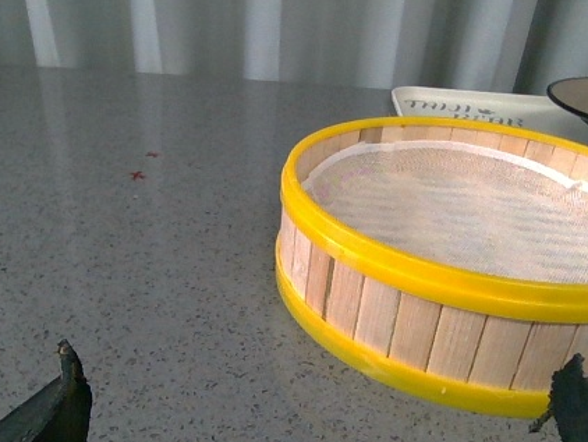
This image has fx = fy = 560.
Q: Say whether the point at (521, 168) sits closer to the lens than the point at (166, 163) does. Write 1 for yes and 0 for no.
A: 1
Q: Estimate how far from the lens the point at (243, 297) is.
A: 30.7 cm
Q: How far from the camera would you say the point at (297, 243) is?
A: 27.8 cm
